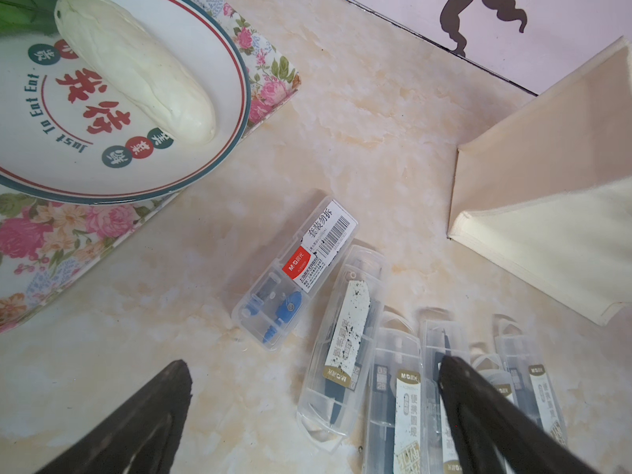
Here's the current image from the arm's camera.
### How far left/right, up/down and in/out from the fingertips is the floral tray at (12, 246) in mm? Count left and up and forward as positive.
186, 4, 79

